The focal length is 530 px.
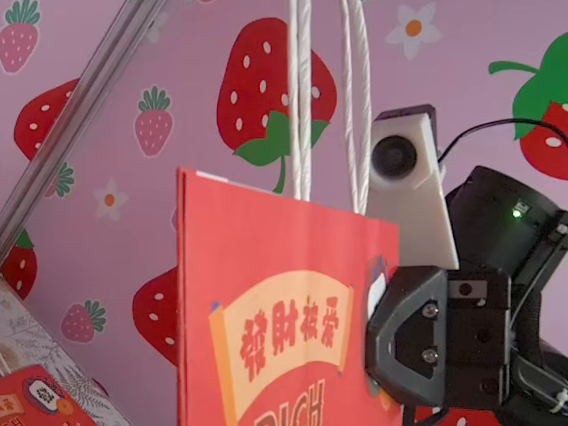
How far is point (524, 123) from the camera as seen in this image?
27.31 inches

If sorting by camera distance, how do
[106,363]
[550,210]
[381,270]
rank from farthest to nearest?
[106,363], [550,210], [381,270]

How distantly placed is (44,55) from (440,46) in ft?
1.658

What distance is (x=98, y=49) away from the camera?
0.795 m

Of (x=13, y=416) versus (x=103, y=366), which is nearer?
(x=13, y=416)

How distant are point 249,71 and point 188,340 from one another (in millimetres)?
713

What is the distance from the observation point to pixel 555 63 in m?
0.691

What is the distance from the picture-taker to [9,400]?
567 millimetres

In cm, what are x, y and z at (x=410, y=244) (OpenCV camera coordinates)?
(6.3, 1.8, 29.7)

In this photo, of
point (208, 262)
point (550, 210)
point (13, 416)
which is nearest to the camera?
point (208, 262)

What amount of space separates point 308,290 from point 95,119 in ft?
2.476

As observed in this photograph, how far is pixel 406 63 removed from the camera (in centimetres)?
72.7

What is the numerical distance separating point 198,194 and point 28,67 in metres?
0.714

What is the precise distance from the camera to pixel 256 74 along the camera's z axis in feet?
2.532

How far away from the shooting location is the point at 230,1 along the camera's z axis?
784 mm

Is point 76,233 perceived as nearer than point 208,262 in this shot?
No

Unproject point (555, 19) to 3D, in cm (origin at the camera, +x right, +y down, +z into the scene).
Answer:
(28.8, -19.1, 69.4)

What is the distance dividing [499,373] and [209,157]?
1.874 ft

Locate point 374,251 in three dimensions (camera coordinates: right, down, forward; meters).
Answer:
(0.036, 0.017, 0.237)

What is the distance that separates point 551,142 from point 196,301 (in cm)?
67.7

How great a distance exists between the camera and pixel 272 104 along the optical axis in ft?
2.503

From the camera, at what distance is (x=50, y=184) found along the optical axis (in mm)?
833
